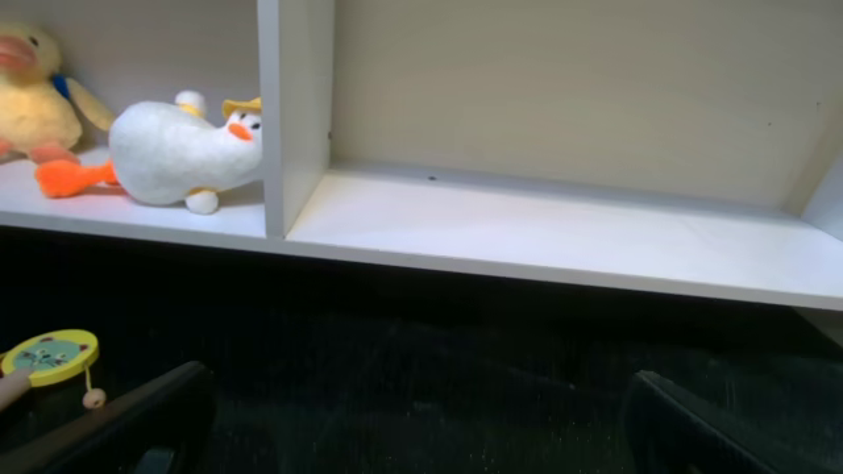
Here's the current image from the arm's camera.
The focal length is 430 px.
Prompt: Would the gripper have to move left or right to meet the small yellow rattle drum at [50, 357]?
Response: Confirmed: left.

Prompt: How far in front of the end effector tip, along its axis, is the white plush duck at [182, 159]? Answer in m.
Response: 0.218 m in the pointing direction.

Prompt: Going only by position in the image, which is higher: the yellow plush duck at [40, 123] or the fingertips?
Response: The yellow plush duck at [40, 123] is higher in the image.

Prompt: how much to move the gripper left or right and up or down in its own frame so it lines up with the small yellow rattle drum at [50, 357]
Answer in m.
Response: Move the gripper 0.245 m to the left and 0.127 m down.

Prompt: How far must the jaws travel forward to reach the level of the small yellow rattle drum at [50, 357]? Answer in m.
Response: About 0.134 m, forward only.

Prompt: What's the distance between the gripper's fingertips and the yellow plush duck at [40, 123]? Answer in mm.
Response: 416 mm away.

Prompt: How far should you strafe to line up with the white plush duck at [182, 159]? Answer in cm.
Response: It's 17.2 cm to the left.

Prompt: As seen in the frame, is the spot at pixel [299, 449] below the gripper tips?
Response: Yes.

